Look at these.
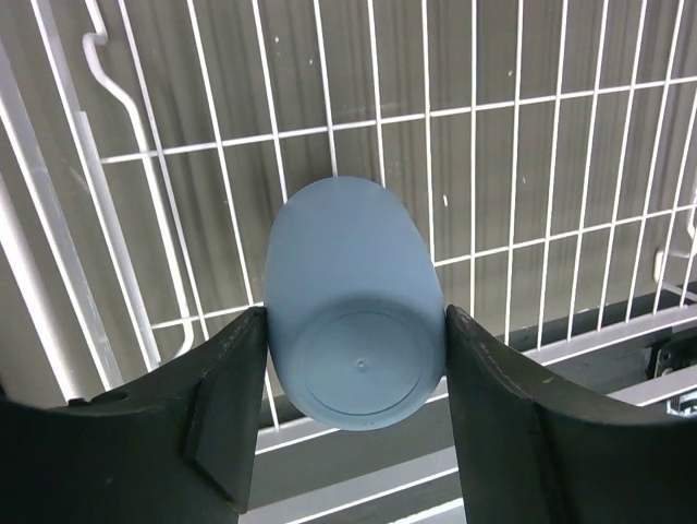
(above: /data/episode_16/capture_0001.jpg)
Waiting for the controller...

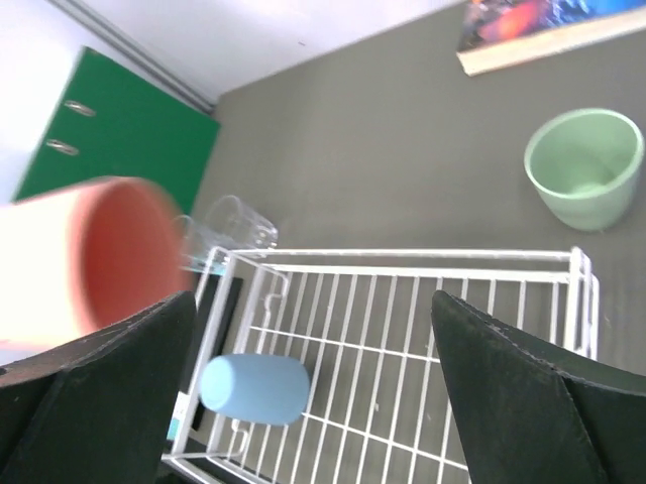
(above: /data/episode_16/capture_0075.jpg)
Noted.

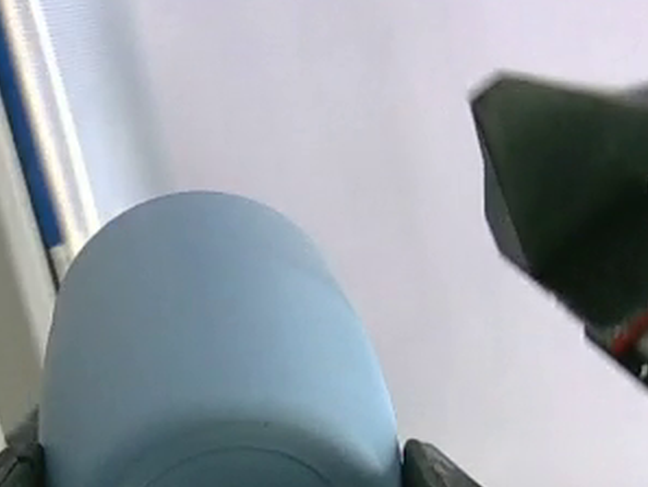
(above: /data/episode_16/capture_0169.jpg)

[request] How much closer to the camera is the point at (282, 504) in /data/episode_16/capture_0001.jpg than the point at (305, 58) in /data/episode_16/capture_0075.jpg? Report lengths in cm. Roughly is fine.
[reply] 56 centimeters
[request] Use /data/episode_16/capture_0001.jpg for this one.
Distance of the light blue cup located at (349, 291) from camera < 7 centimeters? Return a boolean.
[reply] false
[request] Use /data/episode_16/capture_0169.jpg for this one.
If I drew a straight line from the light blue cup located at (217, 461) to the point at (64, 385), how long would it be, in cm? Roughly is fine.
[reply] 3 centimeters
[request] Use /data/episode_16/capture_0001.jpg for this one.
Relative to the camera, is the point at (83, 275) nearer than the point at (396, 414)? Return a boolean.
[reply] false
